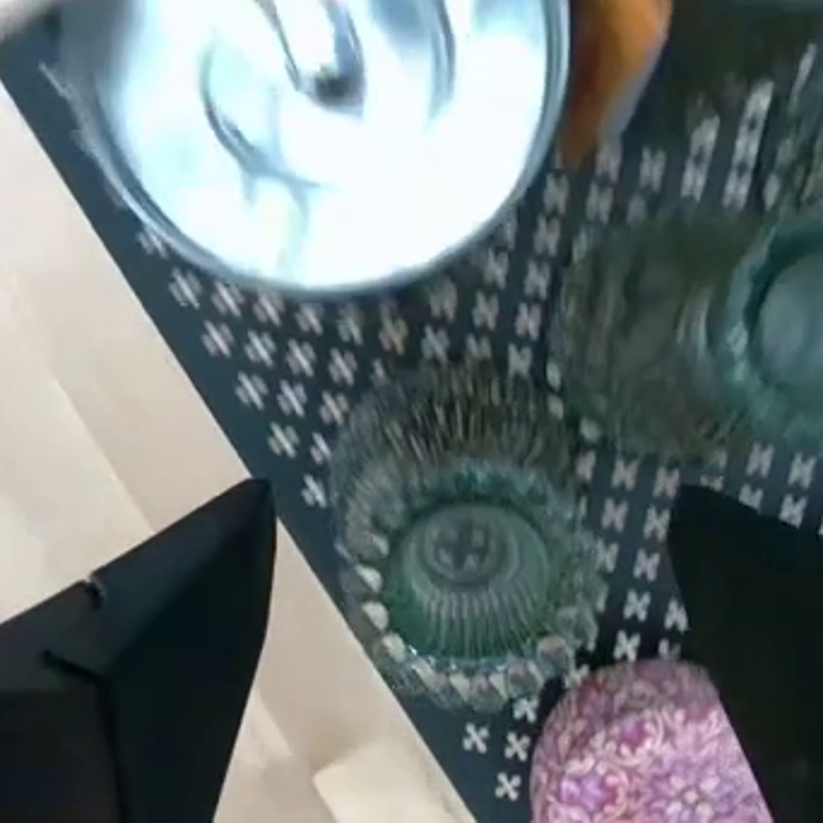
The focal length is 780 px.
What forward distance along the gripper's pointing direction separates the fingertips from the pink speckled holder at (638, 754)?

3.6 cm ahead.

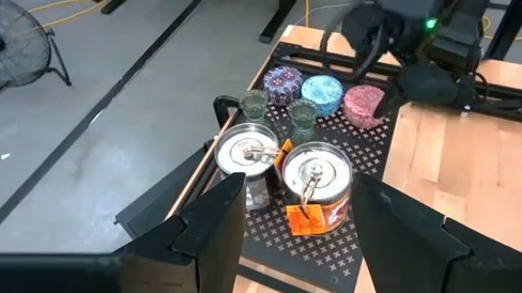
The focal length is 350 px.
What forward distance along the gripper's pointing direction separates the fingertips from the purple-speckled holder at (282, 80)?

44.0 cm ahead.

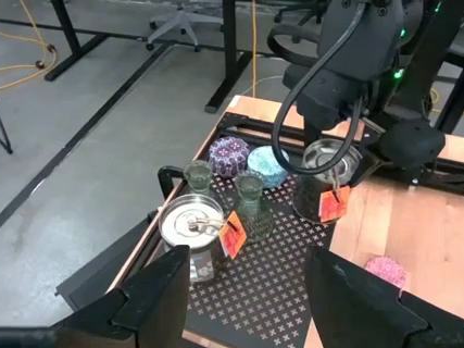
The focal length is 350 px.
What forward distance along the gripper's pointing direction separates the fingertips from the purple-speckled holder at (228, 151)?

44.0 cm ahead.

